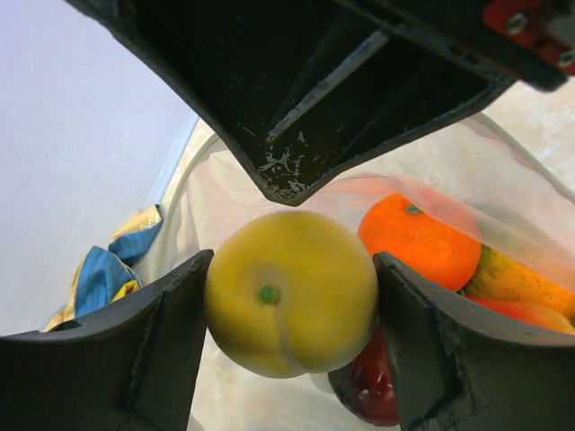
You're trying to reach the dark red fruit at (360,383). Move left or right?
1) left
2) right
2
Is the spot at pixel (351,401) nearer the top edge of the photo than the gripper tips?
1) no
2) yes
1
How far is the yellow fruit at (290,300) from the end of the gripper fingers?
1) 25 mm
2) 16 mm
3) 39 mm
3
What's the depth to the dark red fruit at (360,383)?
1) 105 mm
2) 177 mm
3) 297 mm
2
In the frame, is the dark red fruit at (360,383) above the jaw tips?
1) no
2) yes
1
